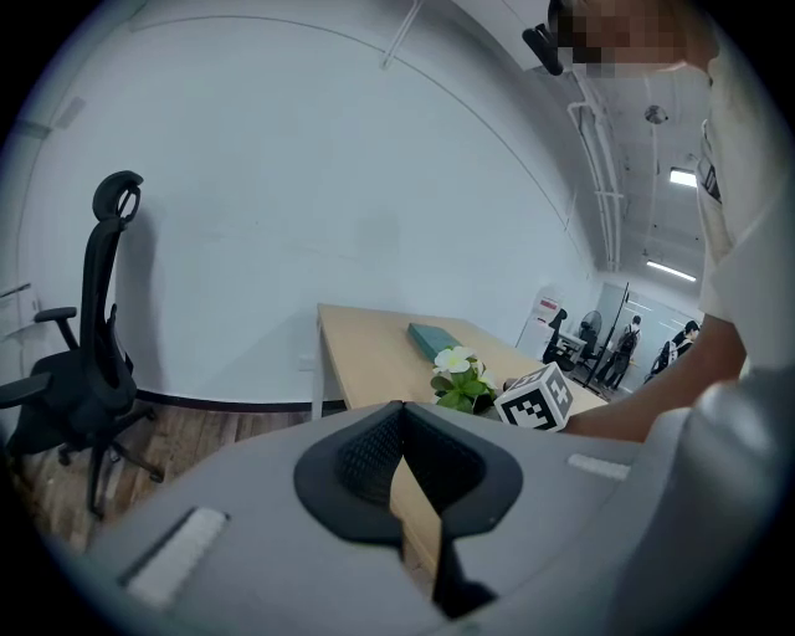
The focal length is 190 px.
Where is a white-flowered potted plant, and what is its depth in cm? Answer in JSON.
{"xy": [462, 383], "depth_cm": 26.1}
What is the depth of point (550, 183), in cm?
134.1
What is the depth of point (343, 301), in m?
0.892
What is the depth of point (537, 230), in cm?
145.6
